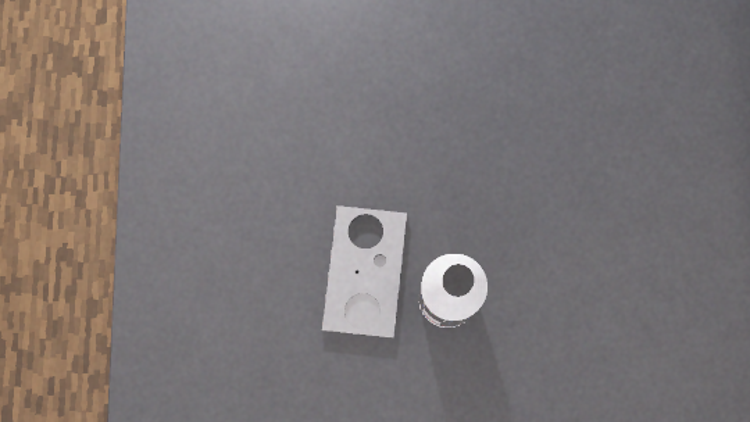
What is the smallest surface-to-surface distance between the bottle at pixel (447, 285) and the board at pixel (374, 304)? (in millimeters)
roughly 23 mm
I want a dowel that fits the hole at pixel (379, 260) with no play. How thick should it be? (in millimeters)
roughly 15 mm
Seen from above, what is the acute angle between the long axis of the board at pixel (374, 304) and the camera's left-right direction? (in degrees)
roughly 84°
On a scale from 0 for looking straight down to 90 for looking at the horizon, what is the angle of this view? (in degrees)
roughly 12°
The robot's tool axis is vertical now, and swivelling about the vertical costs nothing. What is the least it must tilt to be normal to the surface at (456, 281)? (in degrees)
roughly 0°
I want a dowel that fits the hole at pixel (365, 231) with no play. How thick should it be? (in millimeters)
roughly 41 mm
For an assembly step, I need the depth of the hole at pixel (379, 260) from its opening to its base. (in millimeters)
roughly 9 mm
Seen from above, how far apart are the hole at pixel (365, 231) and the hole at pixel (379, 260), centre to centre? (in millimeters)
roughly 38 mm
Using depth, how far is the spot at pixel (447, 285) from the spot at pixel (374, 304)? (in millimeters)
roughly 191 mm
